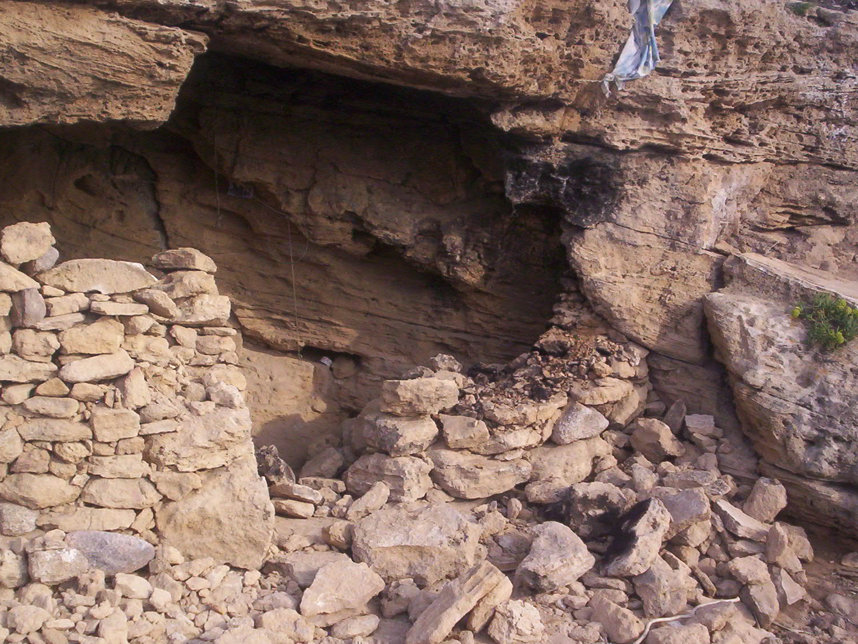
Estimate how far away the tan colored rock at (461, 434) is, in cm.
549.2
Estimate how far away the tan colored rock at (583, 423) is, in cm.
569.9
